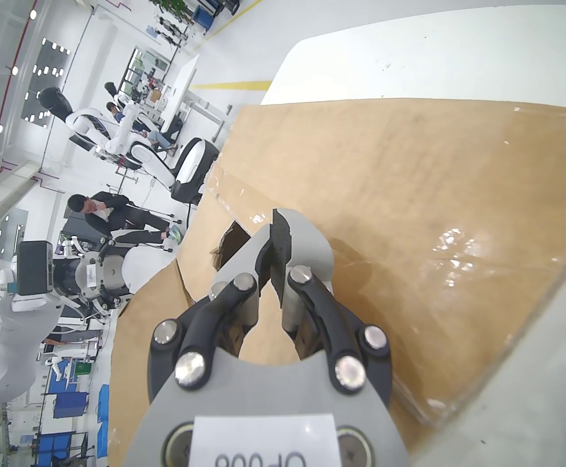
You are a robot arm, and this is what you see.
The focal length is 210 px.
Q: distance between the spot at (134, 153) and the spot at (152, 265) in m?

about 1.63 metres

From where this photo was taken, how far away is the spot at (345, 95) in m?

about 0.36 metres

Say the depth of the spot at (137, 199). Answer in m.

about 4.26 metres

